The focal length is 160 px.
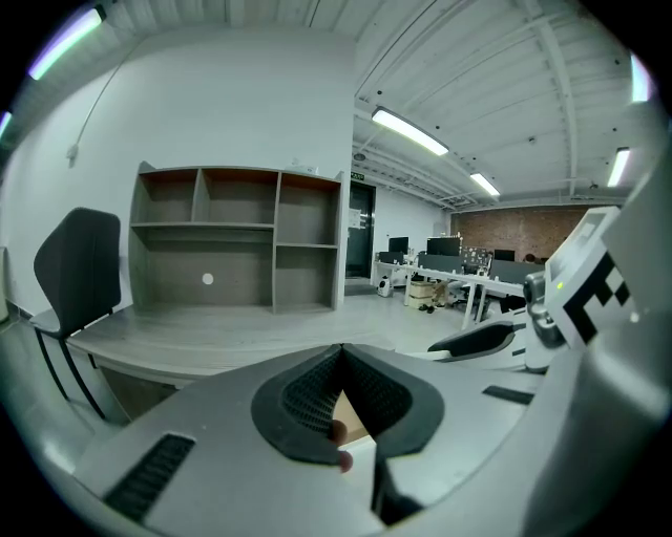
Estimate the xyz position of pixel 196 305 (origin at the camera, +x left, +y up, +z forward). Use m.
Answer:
(0.618, -0.171, 0.546)

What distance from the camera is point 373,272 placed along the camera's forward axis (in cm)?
384.3

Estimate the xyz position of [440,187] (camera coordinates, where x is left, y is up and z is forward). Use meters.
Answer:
(-2.423, 1.897, 3.150)

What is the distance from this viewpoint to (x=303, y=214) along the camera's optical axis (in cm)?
69.3

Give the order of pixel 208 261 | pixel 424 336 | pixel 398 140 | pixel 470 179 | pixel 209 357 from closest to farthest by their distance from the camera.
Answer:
pixel 209 357 < pixel 208 261 < pixel 424 336 < pixel 398 140 < pixel 470 179

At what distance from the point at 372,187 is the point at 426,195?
1.533 metres

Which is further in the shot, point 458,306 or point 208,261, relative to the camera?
point 458,306

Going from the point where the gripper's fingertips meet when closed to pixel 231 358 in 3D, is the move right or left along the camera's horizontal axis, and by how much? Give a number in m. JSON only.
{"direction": "left", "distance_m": 0.260}

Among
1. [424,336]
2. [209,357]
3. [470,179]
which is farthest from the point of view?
[470,179]

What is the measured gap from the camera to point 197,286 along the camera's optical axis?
561 mm

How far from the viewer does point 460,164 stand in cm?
216.9

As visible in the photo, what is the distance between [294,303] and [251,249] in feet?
1.038

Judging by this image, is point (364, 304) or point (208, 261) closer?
point (208, 261)

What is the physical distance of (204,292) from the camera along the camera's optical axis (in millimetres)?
574

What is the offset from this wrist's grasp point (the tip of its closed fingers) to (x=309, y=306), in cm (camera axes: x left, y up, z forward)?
(14.0, -12.8, 58.7)

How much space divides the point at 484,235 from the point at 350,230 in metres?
3.876

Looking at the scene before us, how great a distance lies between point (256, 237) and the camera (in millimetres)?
626

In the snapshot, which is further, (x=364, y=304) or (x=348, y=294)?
(x=348, y=294)

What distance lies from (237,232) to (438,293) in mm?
3309

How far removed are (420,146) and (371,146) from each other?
33.05 inches

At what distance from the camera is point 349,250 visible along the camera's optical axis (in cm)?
377.0

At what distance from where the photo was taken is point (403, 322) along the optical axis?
7.130 feet

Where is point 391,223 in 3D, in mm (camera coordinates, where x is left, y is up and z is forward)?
(-1331, 1087, 3816)

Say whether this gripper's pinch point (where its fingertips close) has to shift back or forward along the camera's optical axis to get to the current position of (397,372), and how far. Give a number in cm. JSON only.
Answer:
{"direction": "back", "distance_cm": 4.6}

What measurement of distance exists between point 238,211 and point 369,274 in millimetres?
3624

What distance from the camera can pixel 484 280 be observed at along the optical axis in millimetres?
1531

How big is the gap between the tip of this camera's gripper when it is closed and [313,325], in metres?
0.448
